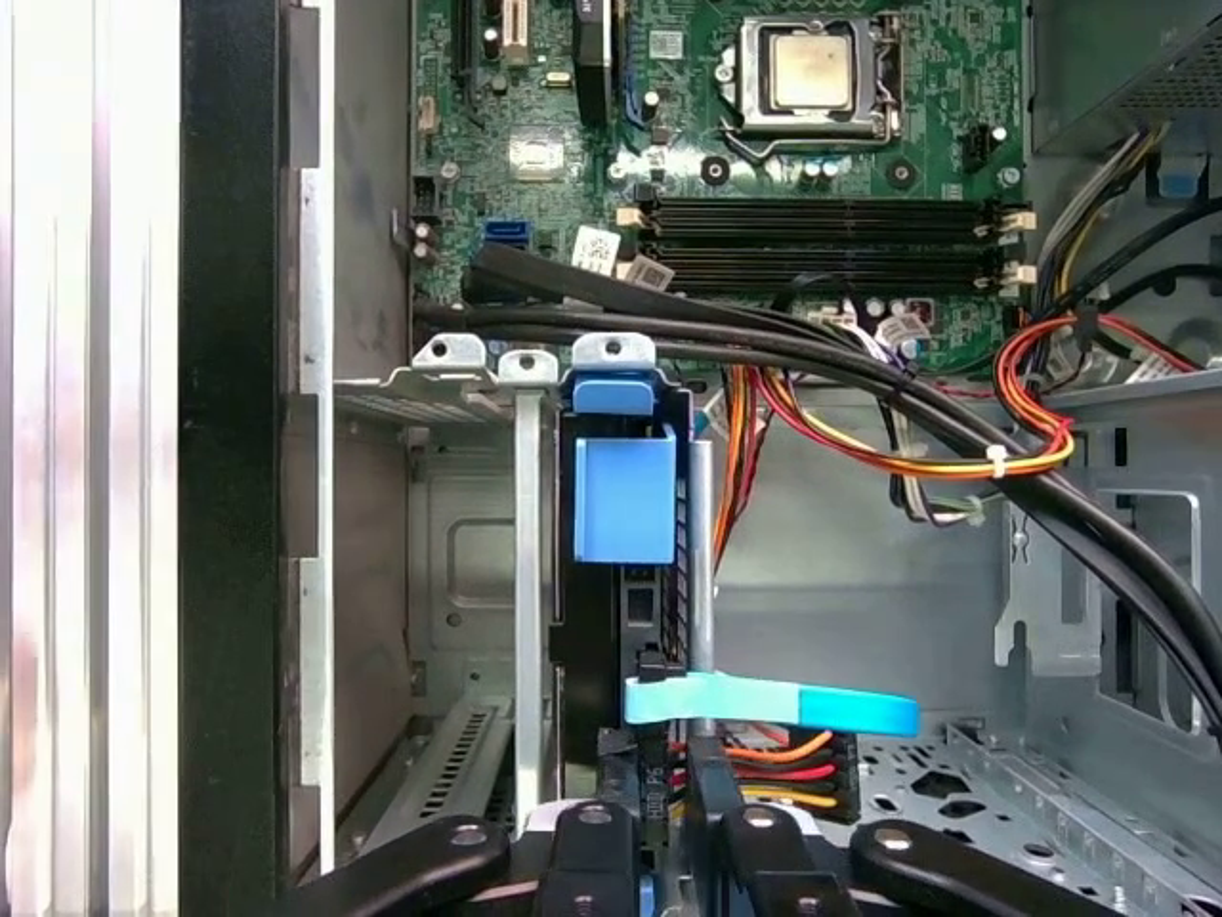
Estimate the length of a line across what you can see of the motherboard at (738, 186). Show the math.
Real size ≈ 24.3 cm
Edges: (413, 186), (1022, 186)
Size in pixels = 1022 - 413 = 609 px
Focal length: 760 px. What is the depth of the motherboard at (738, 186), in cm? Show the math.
Depth = focal length × real size / size in pixels = 760 × 24.3 / 609 = 30.3 cm
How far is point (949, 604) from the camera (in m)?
0.32
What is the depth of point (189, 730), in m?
0.14
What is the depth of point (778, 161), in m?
0.30
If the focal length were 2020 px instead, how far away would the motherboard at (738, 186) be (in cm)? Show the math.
Depth = focal length × real size / size in pixels = 2020 × 24.3 / 609 = 80.6 cm
